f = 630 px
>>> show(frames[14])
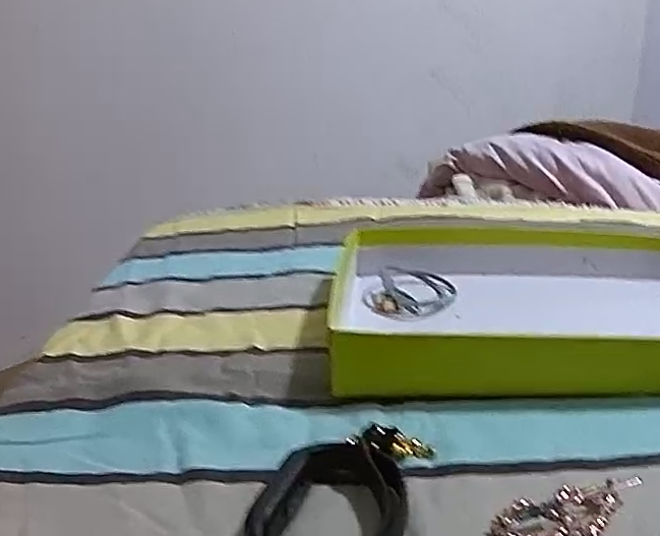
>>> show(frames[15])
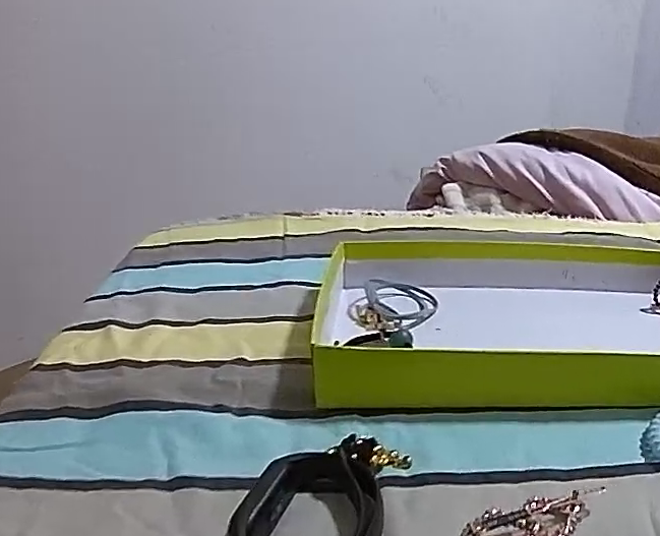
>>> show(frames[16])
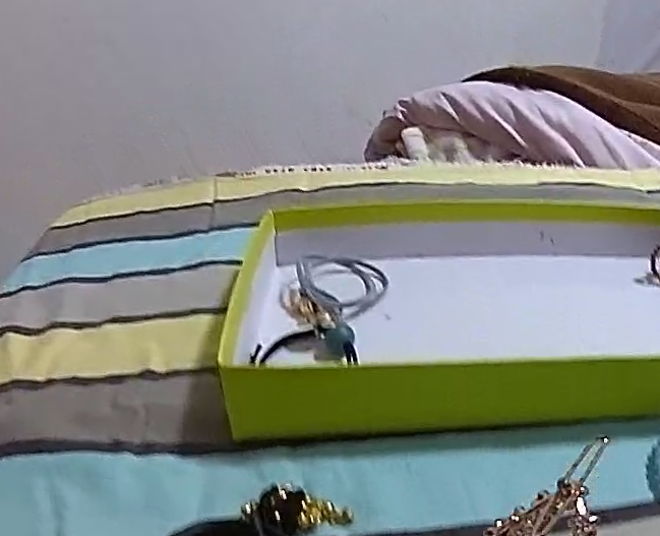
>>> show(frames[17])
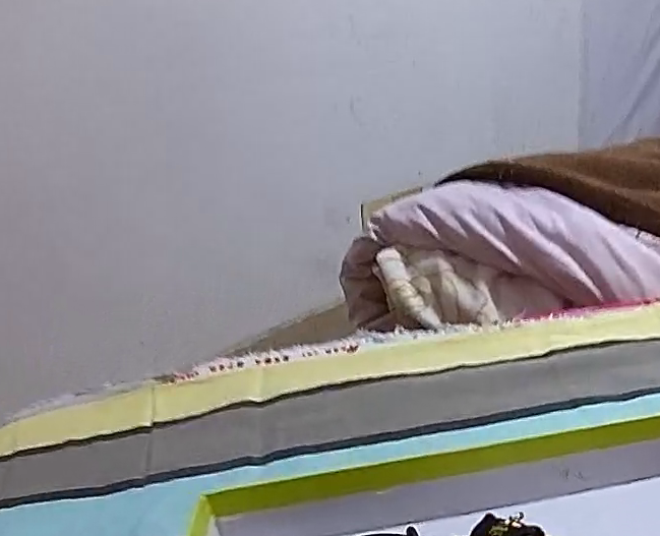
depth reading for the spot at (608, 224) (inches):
22
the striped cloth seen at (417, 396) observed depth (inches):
13
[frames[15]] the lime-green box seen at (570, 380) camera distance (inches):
11
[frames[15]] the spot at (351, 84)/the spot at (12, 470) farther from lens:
spot at (351, 84)
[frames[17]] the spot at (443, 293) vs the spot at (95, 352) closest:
spot at (443, 293)
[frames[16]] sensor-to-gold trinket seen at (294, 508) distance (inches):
8
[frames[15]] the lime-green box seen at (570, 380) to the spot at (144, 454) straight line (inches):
8
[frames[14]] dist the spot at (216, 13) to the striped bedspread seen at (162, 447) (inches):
47
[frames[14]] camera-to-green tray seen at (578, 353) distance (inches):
10
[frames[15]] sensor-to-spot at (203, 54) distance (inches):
51
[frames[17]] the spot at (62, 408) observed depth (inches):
16
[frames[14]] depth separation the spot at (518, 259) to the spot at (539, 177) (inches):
14
